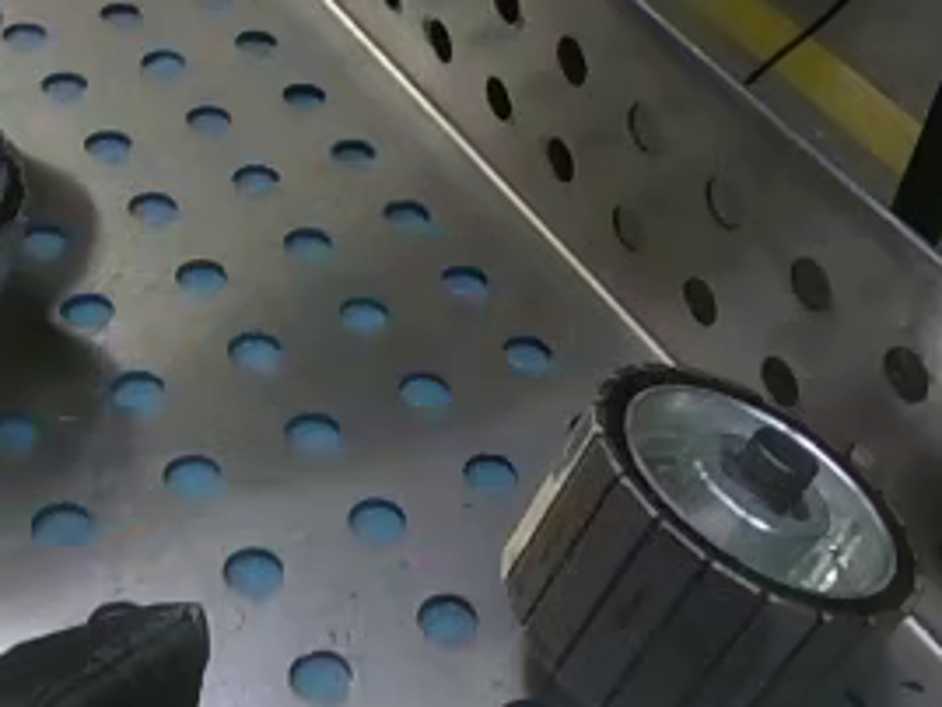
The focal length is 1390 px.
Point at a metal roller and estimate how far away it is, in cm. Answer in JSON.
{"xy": [702, 561], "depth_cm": 12.9}
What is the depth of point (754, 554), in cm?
14.1
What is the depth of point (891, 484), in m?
0.163
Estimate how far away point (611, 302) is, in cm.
19.1
